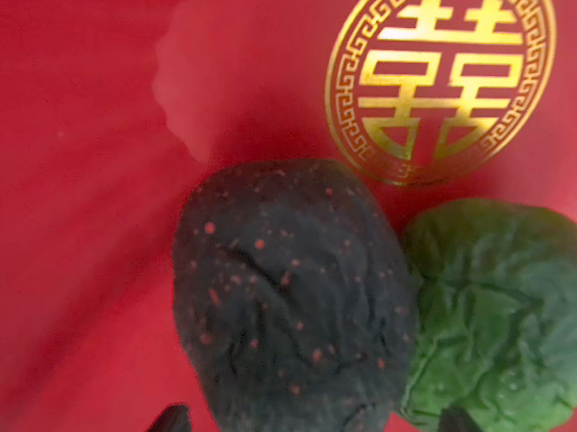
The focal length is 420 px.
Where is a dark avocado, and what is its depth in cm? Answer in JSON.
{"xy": [297, 333], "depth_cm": 7.7}
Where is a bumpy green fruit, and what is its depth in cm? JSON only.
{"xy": [508, 321], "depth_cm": 9.3}
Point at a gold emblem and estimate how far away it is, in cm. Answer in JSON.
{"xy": [439, 62], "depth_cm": 10.5}
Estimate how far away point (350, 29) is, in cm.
9.8
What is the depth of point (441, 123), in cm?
11.6
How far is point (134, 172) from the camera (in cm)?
10.2
